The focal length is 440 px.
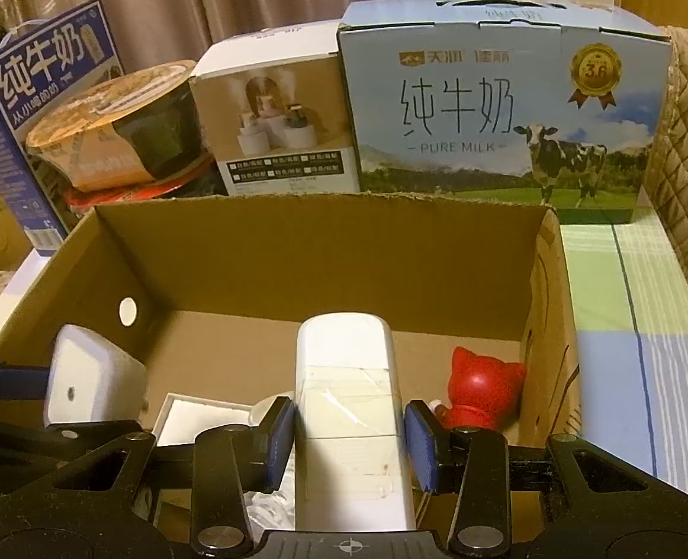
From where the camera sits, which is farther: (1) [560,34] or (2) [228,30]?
(2) [228,30]

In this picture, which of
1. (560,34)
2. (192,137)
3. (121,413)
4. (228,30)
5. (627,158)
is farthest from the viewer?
(228,30)

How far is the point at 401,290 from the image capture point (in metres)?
0.301

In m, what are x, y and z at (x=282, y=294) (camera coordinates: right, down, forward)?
(-0.047, 0.011, 0.335)

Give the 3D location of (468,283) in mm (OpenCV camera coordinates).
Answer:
(80, 2, 279)

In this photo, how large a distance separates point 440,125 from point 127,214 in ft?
0.831

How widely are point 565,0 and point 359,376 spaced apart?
1.325 feet

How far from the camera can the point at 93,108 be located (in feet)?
1.177

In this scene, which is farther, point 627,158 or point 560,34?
point 627,158

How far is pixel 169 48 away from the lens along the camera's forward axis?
49.04 inches

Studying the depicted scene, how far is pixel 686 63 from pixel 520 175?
0.799 feet

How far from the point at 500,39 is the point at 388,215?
16.6 cm

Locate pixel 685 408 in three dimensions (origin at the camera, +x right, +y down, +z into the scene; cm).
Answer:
(25.3, 9.1, 24.5)

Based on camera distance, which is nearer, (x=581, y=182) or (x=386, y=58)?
(x=386, y=58)

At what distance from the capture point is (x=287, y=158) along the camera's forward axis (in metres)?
0.382

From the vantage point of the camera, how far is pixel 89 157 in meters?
0.359

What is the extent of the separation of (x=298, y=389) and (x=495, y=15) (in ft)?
0.998

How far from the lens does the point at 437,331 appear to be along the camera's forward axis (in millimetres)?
326

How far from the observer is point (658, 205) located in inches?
16.81

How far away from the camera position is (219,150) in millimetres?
382

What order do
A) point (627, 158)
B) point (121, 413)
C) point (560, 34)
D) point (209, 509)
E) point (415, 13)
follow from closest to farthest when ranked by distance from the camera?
point (209, 509) → point (121, 413) → point (560, 34) → point (415, 13) → point (627, 158)

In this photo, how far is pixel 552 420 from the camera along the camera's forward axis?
164mm

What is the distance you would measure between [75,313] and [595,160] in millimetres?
447
